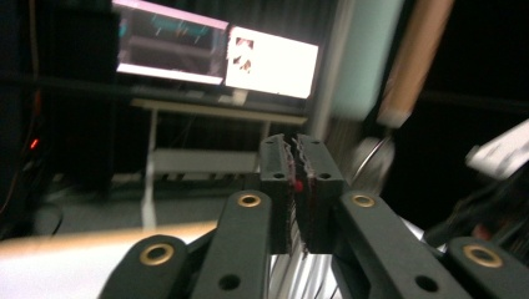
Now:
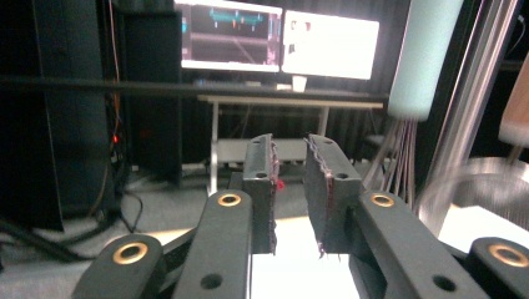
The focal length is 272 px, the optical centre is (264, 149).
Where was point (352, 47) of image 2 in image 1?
[292, 67]
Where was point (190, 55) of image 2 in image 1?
[128, 59]
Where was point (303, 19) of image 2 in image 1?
[248, 36]
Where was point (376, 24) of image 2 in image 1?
[315, 47]
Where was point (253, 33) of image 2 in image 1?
[196, 44]
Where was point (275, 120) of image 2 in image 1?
[217, 132]
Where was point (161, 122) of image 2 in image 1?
[91, 127]
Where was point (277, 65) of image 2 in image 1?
[220, 77]
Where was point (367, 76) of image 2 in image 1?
[305, 95]
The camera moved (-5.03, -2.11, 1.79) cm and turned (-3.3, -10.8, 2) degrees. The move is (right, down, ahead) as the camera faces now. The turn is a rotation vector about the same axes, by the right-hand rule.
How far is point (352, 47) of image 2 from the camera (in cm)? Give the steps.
Same point in image 1: (292, 67)
Lens distortion: small
Corrected for the turn = (292, 67) rotated by (3.3, 10.8, -2) degrees = (343, 44)
Shift in x = 343 - 352 = -9 px, too small to triangulate
Depth ≈ 165.6 cm
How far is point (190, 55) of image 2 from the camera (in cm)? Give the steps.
Same point in image 1: (128, 59)
Lens distortion: small
Corrected for the turn = (128, 59) rotated by (3.3, 10.8, -2) degrees = (182, 52)
Shift in x = 182 - 190 = -8 px, too small to triangulate
Depth ≈ 148.3 cm
